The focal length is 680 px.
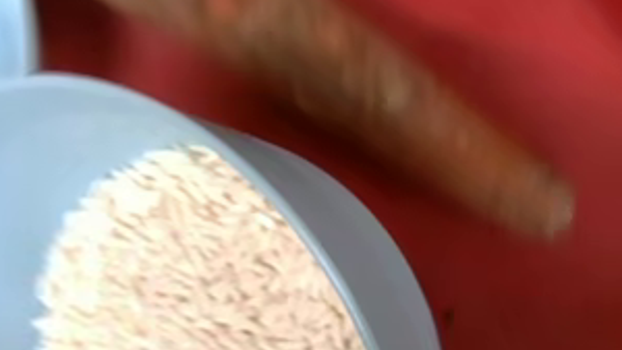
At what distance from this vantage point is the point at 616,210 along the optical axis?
0.16 metres

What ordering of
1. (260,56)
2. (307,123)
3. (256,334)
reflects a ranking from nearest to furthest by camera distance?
(256,334) → (260,56) → (307,123)

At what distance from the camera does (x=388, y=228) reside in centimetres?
17.0

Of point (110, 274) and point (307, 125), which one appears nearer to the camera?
point (110, 274)

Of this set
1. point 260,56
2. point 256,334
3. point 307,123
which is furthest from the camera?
point 307,123

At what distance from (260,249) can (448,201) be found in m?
0.06

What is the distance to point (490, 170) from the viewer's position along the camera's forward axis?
0.489 ft

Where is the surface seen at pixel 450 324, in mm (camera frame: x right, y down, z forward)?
(36, 38, 168)

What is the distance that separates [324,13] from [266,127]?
0.123ft

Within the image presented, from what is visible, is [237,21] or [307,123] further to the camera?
[307,123]

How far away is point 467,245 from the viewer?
0.549 ft

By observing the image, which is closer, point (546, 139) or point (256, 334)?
point (256, 334)

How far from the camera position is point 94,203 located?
138mm

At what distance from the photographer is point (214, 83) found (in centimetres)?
17.4

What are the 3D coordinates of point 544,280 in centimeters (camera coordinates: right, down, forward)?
(6.0, 2.7, 16.5)

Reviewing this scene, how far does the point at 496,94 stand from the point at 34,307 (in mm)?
115

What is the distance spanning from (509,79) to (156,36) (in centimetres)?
8.8

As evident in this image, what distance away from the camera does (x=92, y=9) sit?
6.99 inches

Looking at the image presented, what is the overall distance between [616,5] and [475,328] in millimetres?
89

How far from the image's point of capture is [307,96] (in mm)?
152

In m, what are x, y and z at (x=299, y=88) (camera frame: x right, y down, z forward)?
(-0.002, -0.019, 0.151)

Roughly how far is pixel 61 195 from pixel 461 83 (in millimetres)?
93

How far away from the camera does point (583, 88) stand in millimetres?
162
